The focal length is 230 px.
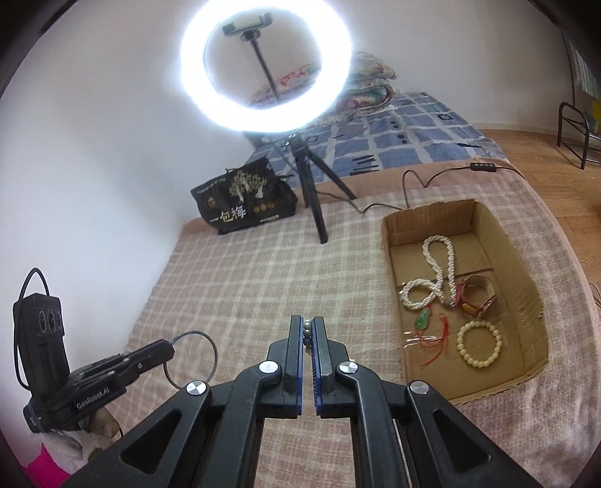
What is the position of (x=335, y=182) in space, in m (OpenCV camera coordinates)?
(0.067, -0.156, 0.442)

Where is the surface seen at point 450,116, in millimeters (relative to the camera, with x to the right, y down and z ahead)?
(606, -591, 664)

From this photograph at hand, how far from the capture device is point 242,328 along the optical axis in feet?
1.19

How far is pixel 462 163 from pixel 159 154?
0.87 m

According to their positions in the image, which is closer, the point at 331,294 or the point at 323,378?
the point at 323,378

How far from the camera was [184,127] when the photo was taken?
0.68 metres

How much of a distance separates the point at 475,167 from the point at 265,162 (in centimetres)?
47.4

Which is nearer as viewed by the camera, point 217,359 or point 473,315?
point 473,315

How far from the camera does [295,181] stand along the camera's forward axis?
64.8cm

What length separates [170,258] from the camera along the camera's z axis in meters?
0.63

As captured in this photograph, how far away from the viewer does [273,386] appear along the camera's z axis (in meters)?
0.07

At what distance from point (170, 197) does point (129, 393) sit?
0.59 meters

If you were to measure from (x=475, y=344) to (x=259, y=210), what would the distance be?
1.590 ft

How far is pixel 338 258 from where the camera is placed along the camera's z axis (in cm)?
38.3

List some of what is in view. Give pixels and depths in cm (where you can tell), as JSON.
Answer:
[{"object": "bead bracelet", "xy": [463, 349]}, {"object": "pearl necklace", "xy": [450, 266]}, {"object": "watch", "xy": [479, 300]}, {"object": "ring light", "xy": [195, 90]}, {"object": "green pendant", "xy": [423, 320], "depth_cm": 25.2}, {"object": "box", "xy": [522, 297]}]

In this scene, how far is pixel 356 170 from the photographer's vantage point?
0.58 metres

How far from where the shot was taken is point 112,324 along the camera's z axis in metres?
0.43

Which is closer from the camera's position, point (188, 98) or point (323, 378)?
point (323, 378)
